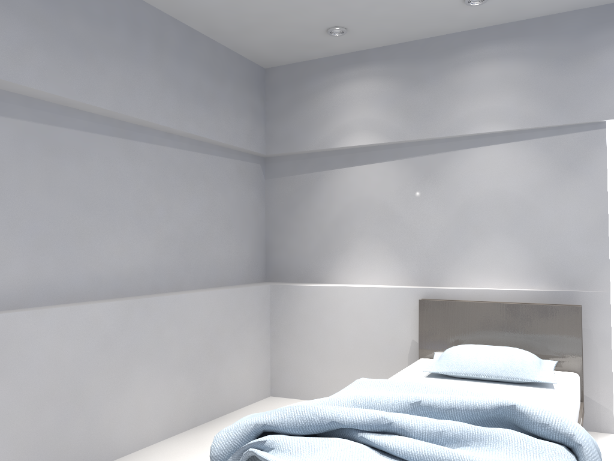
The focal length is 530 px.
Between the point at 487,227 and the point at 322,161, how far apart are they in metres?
1.44

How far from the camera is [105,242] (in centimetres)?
318

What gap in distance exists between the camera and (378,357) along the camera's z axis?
13.0 feet

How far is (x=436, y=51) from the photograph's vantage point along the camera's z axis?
3.92m

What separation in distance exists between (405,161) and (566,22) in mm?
1399

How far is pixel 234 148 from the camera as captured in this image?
4.28 meters

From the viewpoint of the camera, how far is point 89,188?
10.1 feet

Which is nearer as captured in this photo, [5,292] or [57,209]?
[5,292]

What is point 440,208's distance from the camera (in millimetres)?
3948

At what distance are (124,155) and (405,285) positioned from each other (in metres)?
2.22

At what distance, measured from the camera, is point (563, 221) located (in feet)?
11.6

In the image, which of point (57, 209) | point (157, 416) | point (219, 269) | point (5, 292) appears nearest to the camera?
point (5, 292)

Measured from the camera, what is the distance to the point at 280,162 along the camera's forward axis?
15.2 ft

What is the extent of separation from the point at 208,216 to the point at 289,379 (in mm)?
1444

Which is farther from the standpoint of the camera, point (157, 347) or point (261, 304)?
point (261, 304)

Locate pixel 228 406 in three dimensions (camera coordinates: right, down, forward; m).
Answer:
(-0.57, 1.28, 3.87)

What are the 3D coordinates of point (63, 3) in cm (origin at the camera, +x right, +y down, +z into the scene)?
(-128, -120, 281)

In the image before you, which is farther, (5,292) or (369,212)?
(369,212)

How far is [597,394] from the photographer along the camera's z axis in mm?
3419

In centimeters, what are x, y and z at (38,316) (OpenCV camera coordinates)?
(-135, 43, 267)

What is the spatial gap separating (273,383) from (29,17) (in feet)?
9.96

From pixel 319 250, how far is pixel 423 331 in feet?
3.71

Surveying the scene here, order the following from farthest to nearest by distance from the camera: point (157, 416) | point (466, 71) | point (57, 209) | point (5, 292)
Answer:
point (466, 71), point (157, 416), point (57, 209), point (5, 292)
